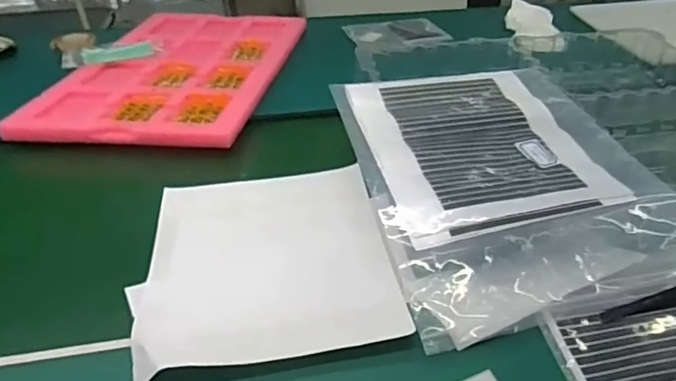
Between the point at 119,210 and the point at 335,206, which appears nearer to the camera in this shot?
the point at 335,206

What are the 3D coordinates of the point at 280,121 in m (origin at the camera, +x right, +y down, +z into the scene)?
(-0.075, -0.095, 0.814)

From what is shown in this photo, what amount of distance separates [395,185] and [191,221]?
21.8 centimetres

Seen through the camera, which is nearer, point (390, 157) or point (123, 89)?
point (390, 157)

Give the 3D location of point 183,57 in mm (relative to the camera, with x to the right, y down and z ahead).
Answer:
(-245, -214, 989)

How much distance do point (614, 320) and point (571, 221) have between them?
0.10m

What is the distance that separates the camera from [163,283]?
557 millimetres

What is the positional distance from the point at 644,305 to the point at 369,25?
2.779 ft

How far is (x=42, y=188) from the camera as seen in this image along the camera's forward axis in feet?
2.86

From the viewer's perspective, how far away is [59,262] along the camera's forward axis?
89.8 cm

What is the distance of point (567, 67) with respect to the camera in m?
0.93

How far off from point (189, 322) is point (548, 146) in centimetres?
41.6

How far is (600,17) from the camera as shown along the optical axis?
46.21 inches

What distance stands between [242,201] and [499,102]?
33.0 centimetres

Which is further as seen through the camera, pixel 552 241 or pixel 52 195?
pixel 52 195

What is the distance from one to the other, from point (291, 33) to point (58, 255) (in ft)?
1.74

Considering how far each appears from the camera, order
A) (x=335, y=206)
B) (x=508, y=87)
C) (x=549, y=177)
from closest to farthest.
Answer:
1. (x=549, y=177)
2. (x=335, y=206)
3. (x=508, y=87)

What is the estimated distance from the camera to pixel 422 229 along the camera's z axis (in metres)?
0.51

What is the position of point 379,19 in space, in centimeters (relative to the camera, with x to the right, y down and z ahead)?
(9.1, -35.0, 119.2)

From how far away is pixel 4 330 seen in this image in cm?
91.5

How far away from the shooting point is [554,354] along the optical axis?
0.44 metres

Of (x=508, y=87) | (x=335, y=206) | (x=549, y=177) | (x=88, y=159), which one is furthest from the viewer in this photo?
(x=88, y=159)

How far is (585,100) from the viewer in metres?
0.71
